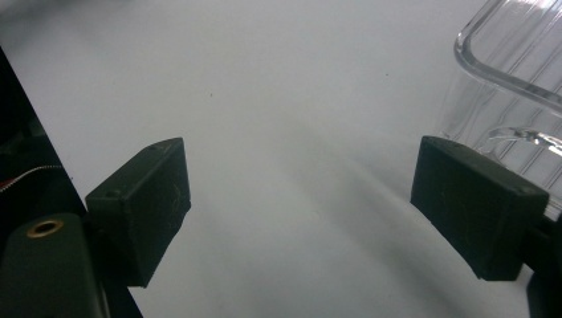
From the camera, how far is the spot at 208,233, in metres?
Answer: Close to 0.158 m.
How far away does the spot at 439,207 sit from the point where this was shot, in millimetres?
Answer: 86 mm.
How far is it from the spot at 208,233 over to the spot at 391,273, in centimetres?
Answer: Just about 9.4 cm.
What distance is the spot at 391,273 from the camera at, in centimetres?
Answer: Roughly 12.5 cm.
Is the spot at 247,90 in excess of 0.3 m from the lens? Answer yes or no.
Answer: no
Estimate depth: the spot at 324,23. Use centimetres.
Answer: That's 18.9 cm.
